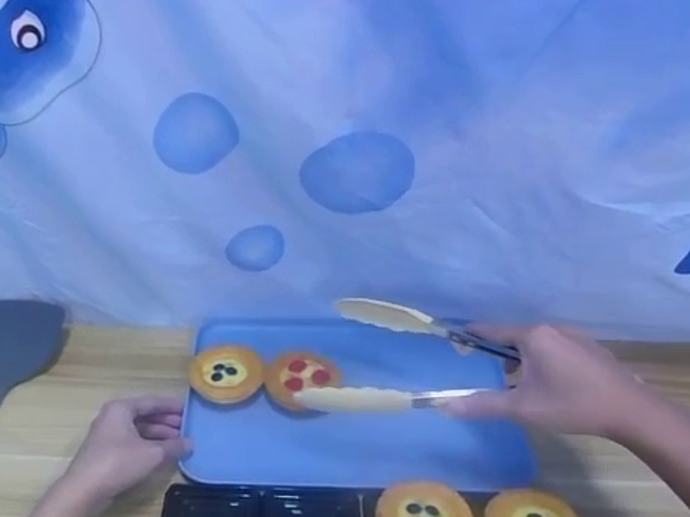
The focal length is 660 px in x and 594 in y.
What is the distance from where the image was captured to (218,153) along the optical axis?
0.537 metres

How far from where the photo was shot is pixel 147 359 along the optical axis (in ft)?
2.120

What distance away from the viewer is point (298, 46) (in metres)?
0.453

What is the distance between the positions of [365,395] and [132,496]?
215mm

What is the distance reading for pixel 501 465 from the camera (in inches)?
22.97

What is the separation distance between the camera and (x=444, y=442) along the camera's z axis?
0.600m

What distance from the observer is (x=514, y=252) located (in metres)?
0.590

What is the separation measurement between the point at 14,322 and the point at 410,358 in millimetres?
402

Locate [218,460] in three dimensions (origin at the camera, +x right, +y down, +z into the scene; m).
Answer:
(-0.109, 0.198, 0.552)

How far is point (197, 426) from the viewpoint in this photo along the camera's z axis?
1.887 feet

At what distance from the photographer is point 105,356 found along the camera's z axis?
2.113 ft

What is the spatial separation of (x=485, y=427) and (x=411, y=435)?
67mm

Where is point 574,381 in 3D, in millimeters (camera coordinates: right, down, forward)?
(146, 89, 445)

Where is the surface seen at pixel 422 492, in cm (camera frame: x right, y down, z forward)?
(6.1, 20.3, 51.0)

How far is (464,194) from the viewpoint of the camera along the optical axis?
545 mm
